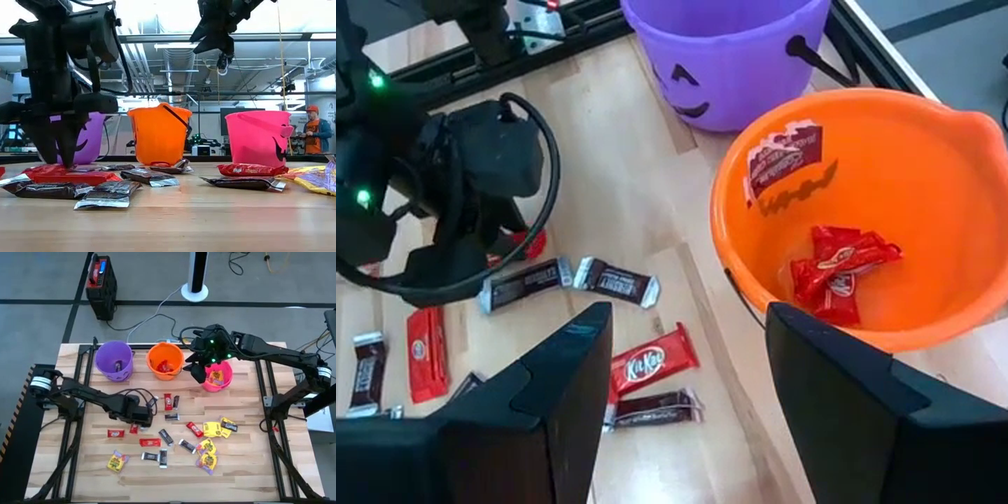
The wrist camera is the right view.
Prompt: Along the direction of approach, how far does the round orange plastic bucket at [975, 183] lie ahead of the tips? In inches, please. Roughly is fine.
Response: The round orange plastic bucket at [975, 183]: 7 in.

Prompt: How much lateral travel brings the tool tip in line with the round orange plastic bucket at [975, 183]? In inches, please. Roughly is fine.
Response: 7 in to the right.

